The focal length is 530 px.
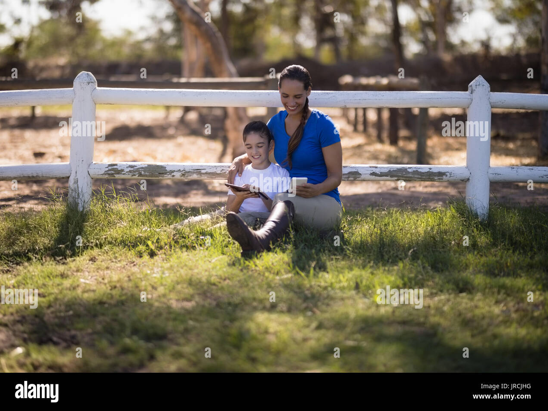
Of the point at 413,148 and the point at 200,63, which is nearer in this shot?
the point at 413,148

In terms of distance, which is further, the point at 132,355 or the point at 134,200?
the point at 134,200

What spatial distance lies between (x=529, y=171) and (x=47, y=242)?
4.20 m

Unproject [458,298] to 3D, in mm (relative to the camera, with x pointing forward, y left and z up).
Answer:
(3221, -1116, -563)

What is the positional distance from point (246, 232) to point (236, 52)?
40.1 metres

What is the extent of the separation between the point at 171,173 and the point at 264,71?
20.0 meters

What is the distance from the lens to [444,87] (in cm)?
1626

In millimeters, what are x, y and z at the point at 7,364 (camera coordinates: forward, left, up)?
(2632, 1319, -789)

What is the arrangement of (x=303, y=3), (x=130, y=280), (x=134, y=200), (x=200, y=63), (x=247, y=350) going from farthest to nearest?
(x=303, y=3) → (x=200, y=63) → (x=134, y=200) → (x=130, y=280) → (x=247, y=350)

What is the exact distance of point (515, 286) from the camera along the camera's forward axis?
337cm

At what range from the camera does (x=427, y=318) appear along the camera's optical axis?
118 inches

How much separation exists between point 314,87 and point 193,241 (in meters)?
18.8

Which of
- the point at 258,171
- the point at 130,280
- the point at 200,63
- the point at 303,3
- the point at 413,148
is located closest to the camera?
the point at 130,280

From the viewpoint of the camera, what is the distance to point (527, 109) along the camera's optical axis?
15.9 ft

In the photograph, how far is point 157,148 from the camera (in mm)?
10995

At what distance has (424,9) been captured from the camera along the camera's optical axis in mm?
32926

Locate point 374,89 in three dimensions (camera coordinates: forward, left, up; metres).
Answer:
(12.10, -2.28, 2.64)

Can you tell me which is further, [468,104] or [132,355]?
[468,104]

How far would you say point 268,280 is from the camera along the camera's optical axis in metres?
3.47

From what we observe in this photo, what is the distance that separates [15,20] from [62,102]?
11.8m

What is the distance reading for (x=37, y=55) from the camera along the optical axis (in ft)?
175

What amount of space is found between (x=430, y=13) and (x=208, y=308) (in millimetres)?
38049

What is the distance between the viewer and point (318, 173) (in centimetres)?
438
